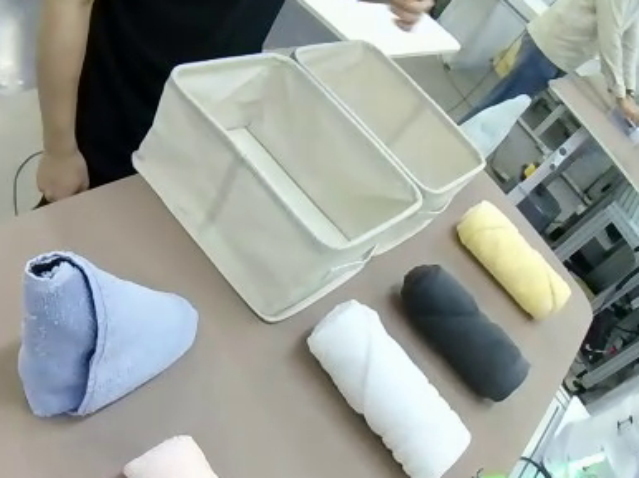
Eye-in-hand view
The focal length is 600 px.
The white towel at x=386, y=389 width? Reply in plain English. I'd estimate 8.2 centimeters.
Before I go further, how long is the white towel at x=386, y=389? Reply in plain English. About 21.4 centimeters, I think.
